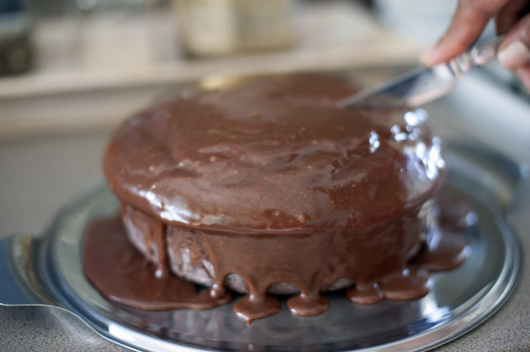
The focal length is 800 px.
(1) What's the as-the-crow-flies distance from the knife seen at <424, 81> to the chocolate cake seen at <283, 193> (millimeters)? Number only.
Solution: 163
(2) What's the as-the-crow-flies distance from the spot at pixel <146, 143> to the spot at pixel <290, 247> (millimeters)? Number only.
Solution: 129
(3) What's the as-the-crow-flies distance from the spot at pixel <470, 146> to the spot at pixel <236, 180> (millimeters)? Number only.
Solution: 329
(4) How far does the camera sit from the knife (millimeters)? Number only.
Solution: 603
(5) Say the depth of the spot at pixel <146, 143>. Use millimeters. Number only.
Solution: 566
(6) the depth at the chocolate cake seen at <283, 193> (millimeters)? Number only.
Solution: 513
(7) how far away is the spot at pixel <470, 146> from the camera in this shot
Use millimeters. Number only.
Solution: 768
